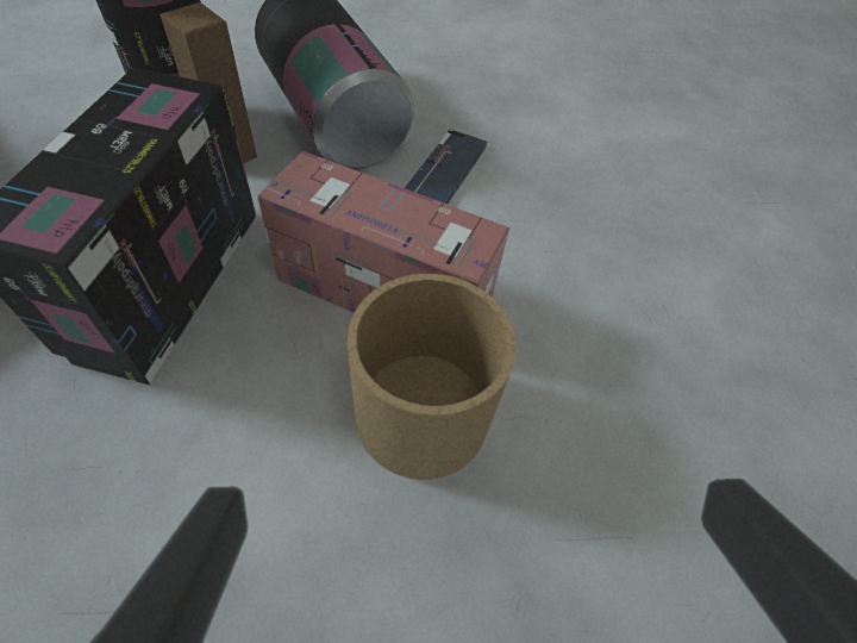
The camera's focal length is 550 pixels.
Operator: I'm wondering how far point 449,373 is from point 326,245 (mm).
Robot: 83 millimetres
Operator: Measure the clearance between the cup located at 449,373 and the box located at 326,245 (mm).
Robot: 5 millimetres
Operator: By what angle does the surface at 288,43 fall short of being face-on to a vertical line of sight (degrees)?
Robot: 47°
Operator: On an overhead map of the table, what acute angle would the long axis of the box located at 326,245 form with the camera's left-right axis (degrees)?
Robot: 25°
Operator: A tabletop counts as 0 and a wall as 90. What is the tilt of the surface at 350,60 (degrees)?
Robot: 4°
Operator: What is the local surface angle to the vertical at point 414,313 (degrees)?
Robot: 0°
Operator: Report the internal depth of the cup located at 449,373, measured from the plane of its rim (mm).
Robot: 57 millimetres
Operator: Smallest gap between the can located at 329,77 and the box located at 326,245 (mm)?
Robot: 48 millimetres
